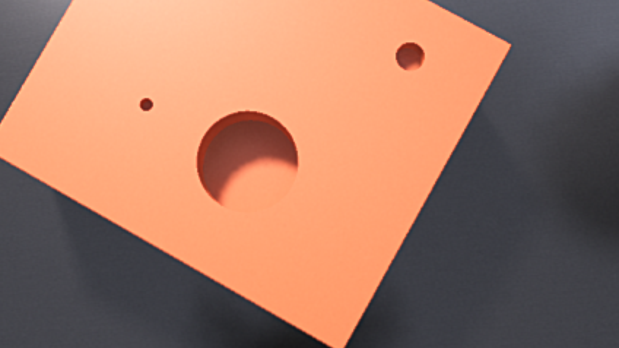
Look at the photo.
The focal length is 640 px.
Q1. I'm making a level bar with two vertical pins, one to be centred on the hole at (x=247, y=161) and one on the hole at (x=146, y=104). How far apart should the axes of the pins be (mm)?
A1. 44

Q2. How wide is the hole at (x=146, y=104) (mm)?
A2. 5

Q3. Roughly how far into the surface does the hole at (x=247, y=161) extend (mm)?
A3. 17

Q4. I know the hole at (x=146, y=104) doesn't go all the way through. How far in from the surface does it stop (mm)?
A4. 5

